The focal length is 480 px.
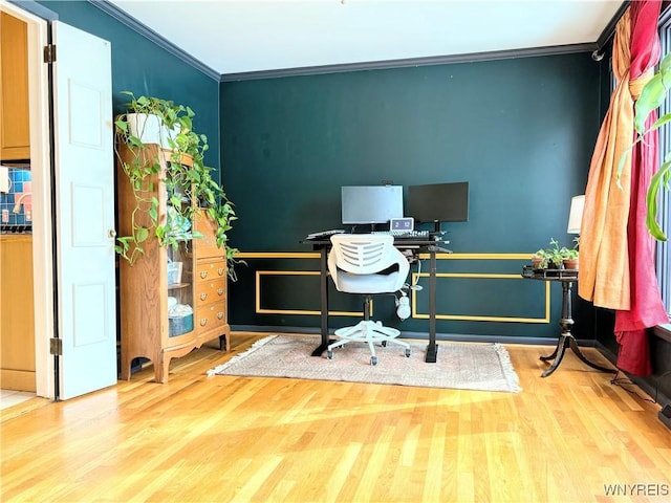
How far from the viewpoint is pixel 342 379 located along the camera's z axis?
10.5ft

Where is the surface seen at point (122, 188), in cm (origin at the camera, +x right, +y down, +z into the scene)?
(-147, -44, 328)

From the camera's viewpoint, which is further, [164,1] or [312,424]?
[164,1]

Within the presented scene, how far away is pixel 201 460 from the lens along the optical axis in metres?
2.03

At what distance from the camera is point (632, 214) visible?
2.91 metres

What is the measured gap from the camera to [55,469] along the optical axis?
6.40 feet

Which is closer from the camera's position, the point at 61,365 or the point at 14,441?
the point at 14,441

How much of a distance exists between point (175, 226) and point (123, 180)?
0.48 meters

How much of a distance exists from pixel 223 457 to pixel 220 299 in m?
2.00

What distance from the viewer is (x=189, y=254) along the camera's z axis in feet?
11.6

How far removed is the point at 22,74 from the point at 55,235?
1094 millimetres

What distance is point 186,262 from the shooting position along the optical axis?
11.5 feet

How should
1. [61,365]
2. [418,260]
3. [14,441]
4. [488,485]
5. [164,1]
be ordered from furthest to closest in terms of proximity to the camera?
[418,260] → [164,1] → [61,365] → [14,441] → [488,485]

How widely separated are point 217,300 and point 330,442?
1986mm

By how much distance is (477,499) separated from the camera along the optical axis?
1711 millimetres

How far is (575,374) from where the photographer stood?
10.8ft

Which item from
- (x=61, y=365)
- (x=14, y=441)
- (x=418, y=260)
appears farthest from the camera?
(x=418, y=260)

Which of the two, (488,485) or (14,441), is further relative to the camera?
(14,441)

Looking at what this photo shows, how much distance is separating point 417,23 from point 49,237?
298 cm

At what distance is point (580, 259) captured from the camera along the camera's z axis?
10.5ft

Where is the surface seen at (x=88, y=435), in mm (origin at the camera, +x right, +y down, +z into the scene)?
(-1190, 887, 2299)

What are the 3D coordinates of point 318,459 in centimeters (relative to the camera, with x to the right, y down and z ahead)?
(-7, 89, 204)

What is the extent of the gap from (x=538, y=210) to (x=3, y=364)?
4.24 m
